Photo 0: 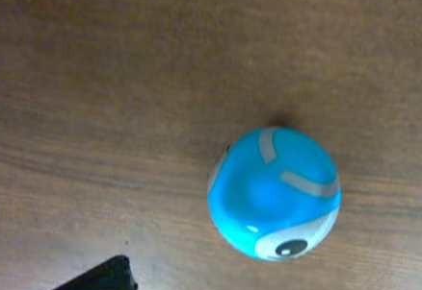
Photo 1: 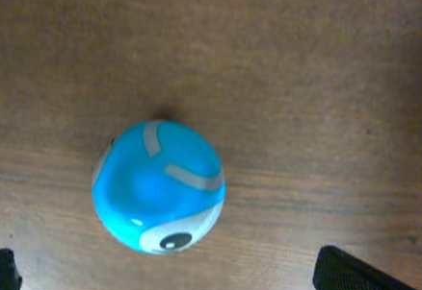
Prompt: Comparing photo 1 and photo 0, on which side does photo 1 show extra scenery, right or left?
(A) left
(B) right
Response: B

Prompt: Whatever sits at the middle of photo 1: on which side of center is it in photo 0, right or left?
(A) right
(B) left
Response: A

